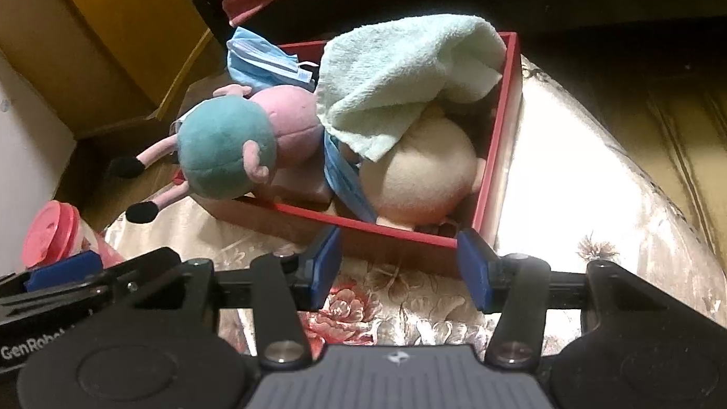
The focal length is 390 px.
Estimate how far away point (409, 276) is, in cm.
28.3
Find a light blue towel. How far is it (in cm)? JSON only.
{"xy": [381, 74], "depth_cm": 24.0}
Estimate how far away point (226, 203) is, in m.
0.307
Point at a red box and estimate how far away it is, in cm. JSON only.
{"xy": [375, 244], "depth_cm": 25.7}
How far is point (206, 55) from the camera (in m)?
0.967
